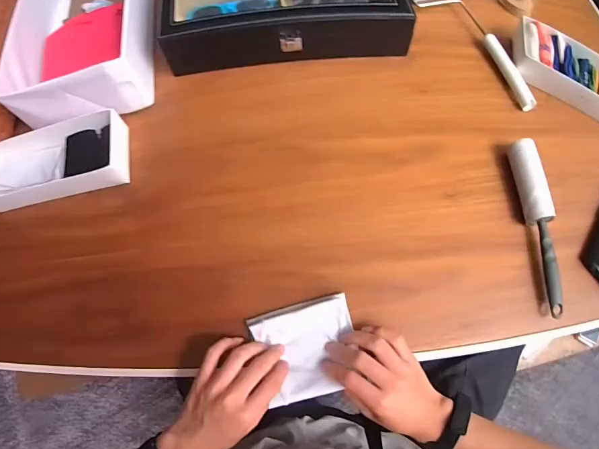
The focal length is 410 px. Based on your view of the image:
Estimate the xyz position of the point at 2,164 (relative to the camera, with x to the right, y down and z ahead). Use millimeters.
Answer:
(-403, -92, 458)

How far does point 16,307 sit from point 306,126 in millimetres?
455

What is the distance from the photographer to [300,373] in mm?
422

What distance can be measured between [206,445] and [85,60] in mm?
536

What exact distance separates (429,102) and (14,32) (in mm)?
606

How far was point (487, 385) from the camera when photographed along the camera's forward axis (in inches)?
23.07

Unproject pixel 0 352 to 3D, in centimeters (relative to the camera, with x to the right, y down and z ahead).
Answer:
(-40.1, 17.4, 43.4)

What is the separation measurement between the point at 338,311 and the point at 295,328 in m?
0.050

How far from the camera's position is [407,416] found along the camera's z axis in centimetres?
38.3

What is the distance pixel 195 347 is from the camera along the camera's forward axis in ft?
1.464

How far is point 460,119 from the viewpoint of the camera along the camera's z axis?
20.36 inches

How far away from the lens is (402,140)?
51.0 centimetres

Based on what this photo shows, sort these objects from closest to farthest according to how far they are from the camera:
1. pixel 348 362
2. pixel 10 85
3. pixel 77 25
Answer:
pixel 348 362 → pixel 10 85 → pixel 77 25

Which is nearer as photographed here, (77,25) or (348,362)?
(348,362)

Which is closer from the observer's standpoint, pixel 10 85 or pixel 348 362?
pixel 348 362

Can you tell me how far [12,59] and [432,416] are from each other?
2.336 feet

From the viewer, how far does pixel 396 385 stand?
1.280ft

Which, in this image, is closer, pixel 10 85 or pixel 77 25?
pixel 10 85

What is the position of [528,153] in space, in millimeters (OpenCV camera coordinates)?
(297, -92, 465)

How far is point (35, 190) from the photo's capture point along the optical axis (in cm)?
46.3

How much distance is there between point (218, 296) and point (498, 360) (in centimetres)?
46.7

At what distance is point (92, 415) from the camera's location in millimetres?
1015

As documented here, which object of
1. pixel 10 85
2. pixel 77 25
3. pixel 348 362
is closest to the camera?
pixel 348 362
